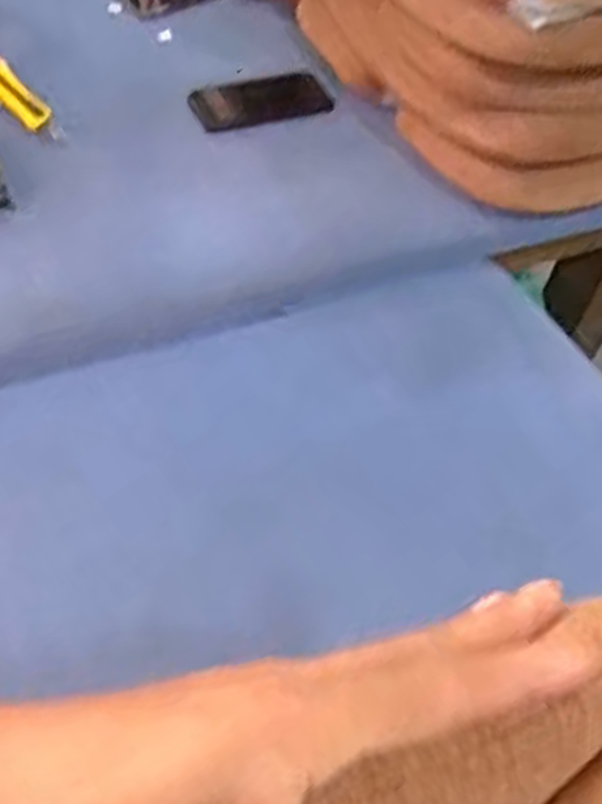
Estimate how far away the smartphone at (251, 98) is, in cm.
109.1
